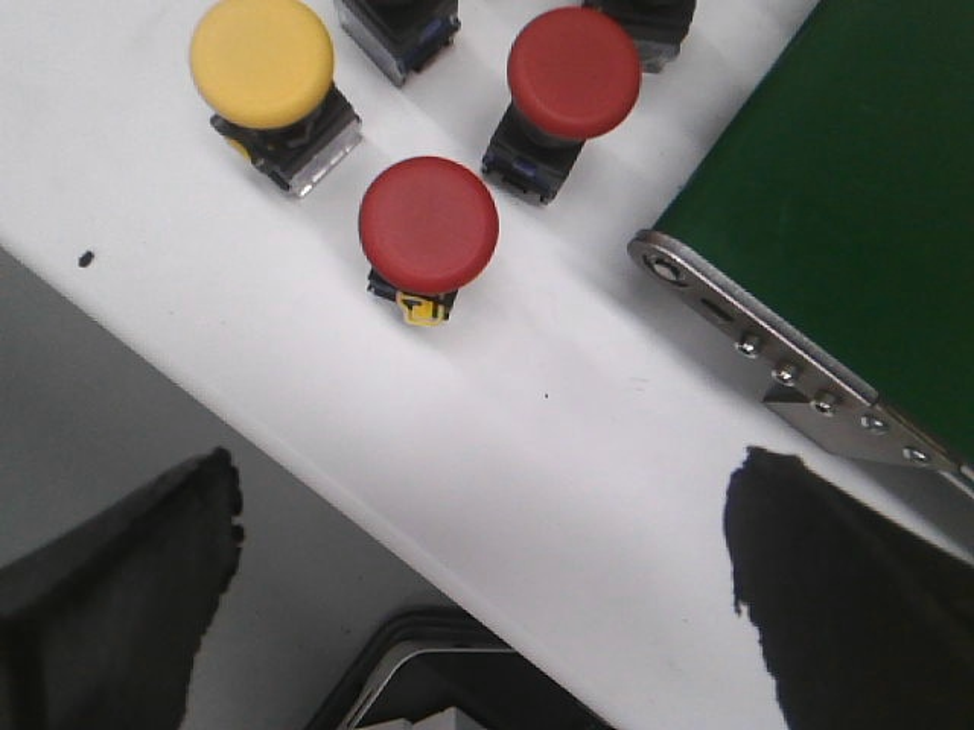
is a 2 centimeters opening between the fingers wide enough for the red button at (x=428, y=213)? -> No
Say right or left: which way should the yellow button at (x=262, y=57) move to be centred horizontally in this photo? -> right
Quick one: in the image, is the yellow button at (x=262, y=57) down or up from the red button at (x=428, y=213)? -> up
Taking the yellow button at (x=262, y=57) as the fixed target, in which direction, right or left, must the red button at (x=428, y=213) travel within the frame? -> left
